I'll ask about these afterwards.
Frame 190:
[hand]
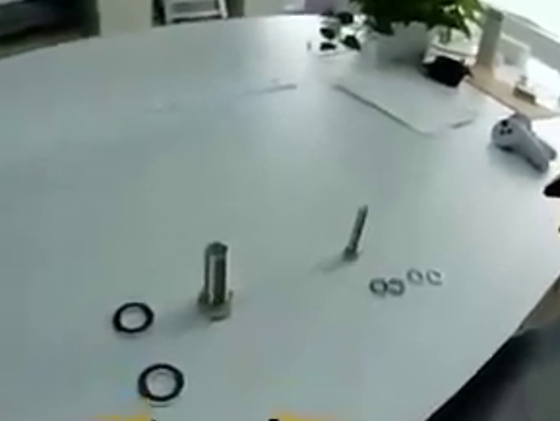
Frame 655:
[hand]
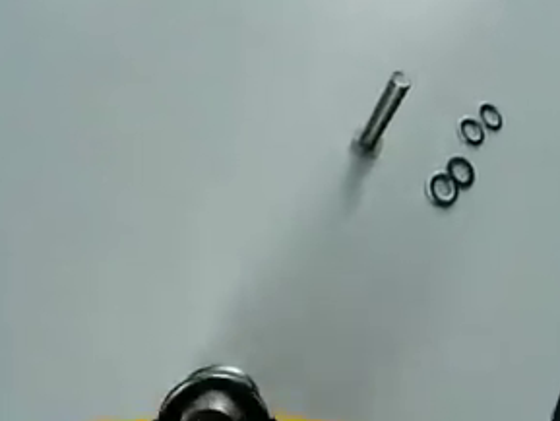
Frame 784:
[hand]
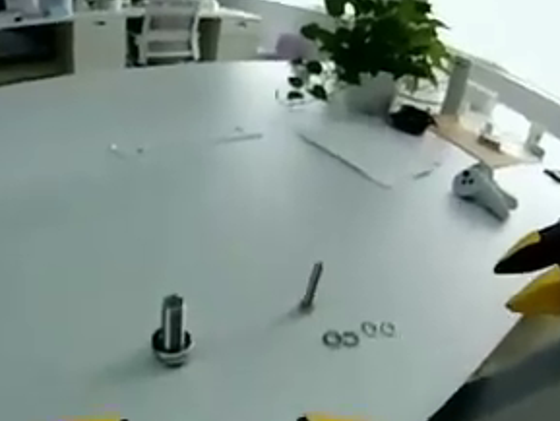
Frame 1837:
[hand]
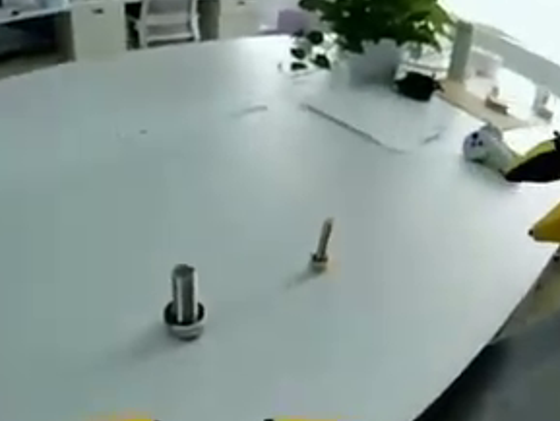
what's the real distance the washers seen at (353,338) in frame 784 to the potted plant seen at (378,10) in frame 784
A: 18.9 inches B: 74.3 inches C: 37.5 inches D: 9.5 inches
C

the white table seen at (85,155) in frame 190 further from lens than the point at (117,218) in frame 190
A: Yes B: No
A

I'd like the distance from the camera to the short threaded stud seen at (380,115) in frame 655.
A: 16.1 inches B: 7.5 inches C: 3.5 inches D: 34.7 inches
B

